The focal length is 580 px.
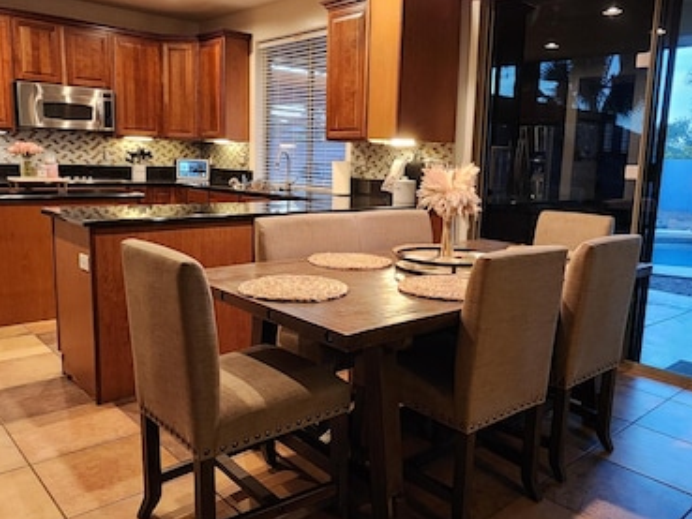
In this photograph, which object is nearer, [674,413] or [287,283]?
[287,283]

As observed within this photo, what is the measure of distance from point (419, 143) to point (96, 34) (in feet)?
11.3

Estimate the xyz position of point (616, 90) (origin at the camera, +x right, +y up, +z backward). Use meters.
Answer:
(1.56, 0.99, -3.63)

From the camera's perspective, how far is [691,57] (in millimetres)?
3425

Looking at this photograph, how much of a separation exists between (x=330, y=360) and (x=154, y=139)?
4.92 m

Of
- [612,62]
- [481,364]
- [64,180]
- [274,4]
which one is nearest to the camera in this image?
[481,364]

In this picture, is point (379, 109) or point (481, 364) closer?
point (481, 364)

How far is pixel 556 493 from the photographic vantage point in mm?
2222

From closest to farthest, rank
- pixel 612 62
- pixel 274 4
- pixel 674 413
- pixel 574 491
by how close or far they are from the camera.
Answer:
1. pixel 574 491
2. pixel 674 413
3. pixel 612 62
4. pixel 274 4

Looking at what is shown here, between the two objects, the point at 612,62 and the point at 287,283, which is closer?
the point at 287,283

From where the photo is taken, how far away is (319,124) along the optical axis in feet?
17.6

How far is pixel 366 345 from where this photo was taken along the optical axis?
1.56 meters

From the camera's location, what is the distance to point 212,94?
19.3 ft

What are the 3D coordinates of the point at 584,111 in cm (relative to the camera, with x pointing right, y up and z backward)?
(144, 92, -380)

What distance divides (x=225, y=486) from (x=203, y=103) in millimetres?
4742

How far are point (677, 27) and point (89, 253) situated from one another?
3.31 metres

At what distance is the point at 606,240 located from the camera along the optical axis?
2.19m

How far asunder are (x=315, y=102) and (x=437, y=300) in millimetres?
3847

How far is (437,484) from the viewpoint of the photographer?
2018 millimetres

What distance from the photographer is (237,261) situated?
123 inches

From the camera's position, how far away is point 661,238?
3637mm

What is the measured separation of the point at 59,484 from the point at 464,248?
203 centimetres

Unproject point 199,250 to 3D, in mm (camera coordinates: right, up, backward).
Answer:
(-772, 50, -2935)
